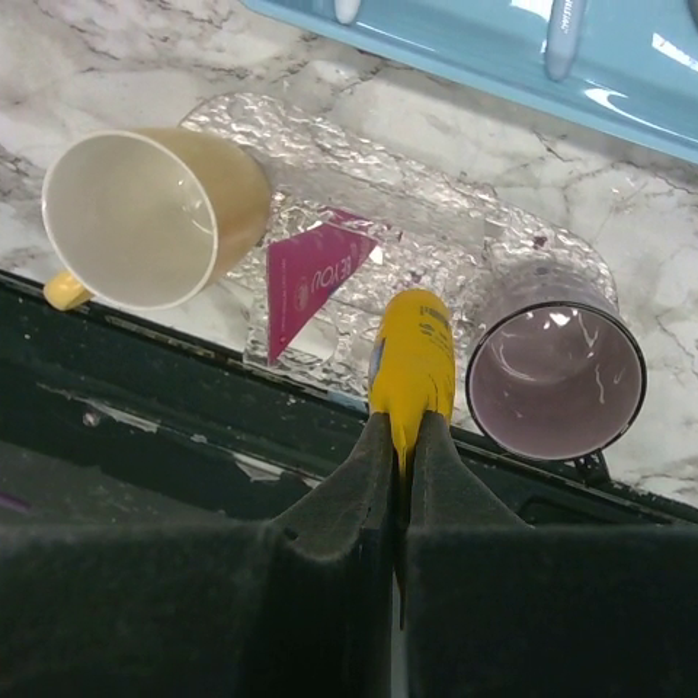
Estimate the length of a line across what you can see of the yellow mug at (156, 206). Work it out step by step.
True span ≈ 8.1 cm
Opposite edges: (156, 128), (156, 309)
Span in the image = 309 - 128 = 181 px
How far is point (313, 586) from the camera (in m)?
0.05
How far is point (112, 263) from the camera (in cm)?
27.8
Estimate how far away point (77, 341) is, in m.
0.40
